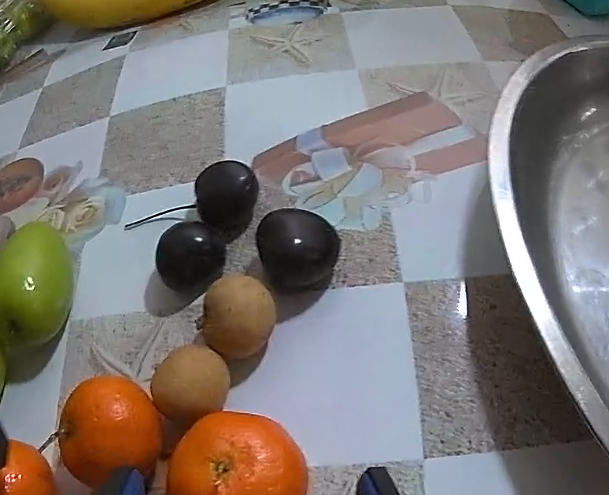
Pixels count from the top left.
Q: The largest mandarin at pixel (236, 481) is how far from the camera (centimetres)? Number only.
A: 10.8
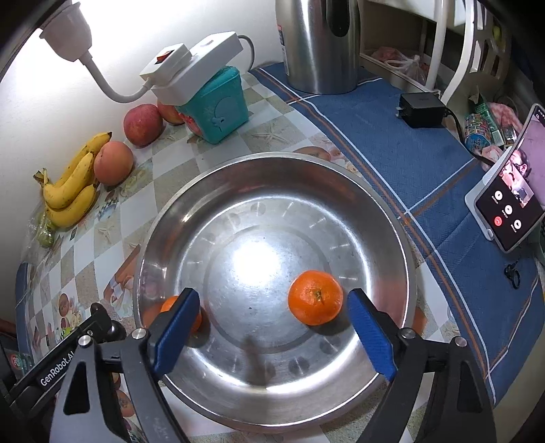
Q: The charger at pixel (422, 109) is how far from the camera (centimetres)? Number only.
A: 18.7
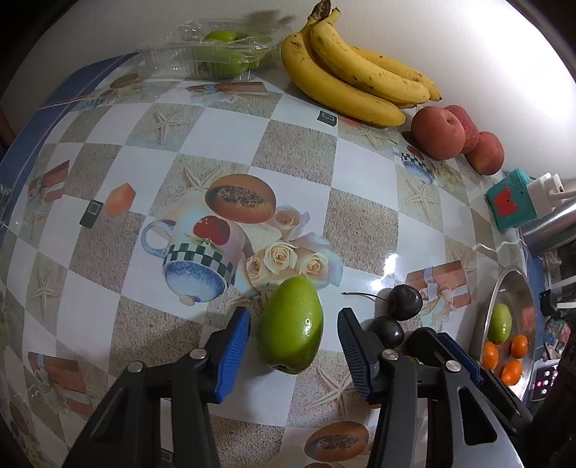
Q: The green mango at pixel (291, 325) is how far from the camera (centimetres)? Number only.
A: 11.0
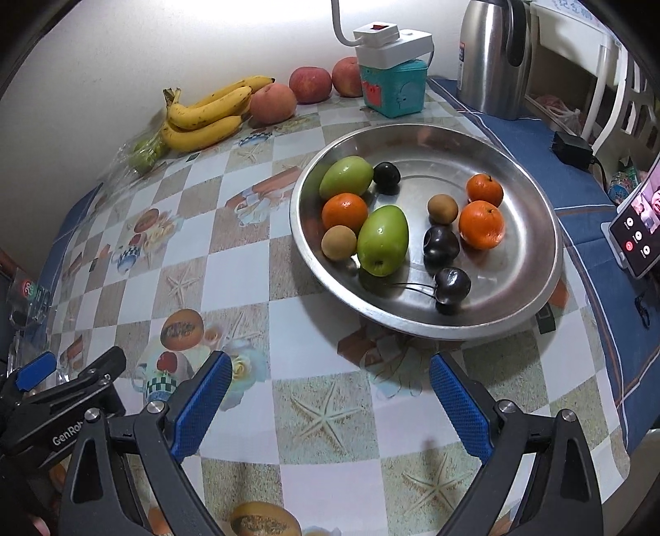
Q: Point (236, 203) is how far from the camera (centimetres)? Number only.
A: 25.4
